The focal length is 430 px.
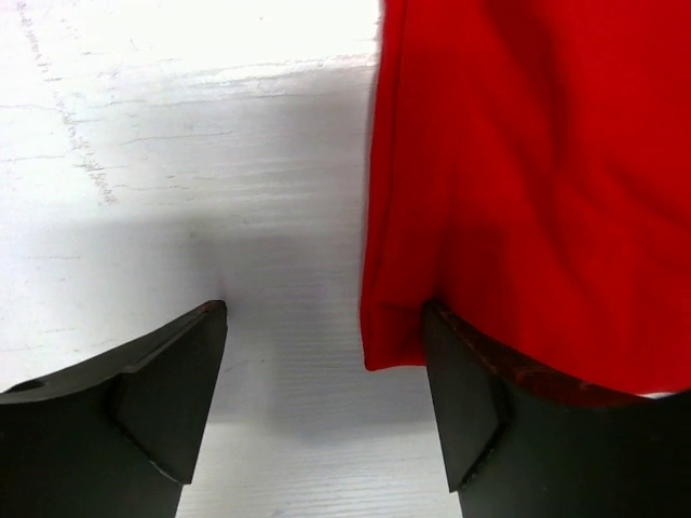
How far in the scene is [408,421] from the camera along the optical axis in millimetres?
170

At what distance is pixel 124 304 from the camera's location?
0.15m

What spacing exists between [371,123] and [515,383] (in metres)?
0.08

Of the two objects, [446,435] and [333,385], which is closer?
[446,435]

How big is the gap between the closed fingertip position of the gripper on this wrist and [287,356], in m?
0.02

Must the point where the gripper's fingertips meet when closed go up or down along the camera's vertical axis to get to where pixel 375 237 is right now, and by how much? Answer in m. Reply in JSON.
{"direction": "up", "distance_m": 0.025}

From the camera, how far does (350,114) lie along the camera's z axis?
12.4 centimetres

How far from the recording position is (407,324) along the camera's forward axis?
0.15 meters

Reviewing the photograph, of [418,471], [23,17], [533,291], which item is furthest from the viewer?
[418,471]

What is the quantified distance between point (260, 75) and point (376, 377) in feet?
0.37

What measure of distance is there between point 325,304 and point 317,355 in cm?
2.1

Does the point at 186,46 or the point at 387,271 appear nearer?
the point at 186,46

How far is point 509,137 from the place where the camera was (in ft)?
0.41

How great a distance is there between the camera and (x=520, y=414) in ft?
0.22

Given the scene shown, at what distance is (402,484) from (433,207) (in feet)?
0.41

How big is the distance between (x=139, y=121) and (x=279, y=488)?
0.510ft

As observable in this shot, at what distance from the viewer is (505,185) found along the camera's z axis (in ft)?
0.43

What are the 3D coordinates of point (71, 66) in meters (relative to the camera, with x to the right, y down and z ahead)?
(-0.074, -0.055, 0.117)

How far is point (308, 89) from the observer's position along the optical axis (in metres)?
0.12

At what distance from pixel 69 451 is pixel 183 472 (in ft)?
0.17

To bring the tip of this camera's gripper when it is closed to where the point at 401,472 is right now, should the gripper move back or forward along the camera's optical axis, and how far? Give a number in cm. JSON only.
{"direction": "forward", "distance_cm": 3.2}

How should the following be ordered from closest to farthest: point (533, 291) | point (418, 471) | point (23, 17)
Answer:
point (23, 17) → point (533, 291) → point (418, 471)

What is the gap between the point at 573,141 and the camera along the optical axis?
125mm

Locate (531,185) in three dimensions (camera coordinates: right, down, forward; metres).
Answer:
(0.060, -0.024, 0.131)

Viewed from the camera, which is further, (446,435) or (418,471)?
(418,471)

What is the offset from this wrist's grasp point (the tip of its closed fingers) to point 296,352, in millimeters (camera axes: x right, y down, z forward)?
(-10, 16, 6)

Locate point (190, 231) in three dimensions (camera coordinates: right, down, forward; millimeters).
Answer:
(-47, -10, 136)
